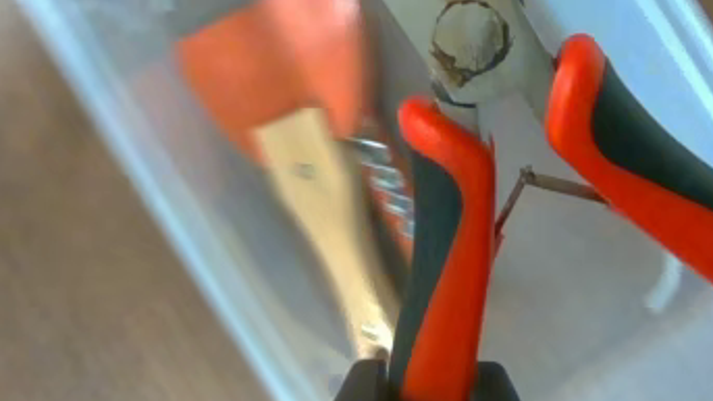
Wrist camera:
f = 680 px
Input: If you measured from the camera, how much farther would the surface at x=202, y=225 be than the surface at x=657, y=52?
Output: 2.7 in
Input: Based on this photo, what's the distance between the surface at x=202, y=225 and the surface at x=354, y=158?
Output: 3.3 in
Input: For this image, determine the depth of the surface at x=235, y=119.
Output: 12.0 in
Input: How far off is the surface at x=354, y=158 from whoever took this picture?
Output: 11.7 in
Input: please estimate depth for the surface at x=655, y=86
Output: 10.9 in
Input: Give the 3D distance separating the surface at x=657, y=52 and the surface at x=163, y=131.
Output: 8.9 in
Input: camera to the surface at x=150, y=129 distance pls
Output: 13.0 in
